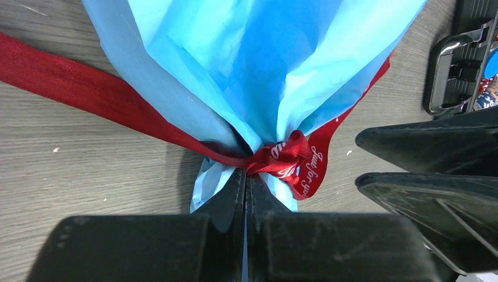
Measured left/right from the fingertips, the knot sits 1.9 cm to the right.
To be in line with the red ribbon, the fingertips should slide 10.0 cm to the left.
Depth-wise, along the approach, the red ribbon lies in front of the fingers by 2.5 cm.
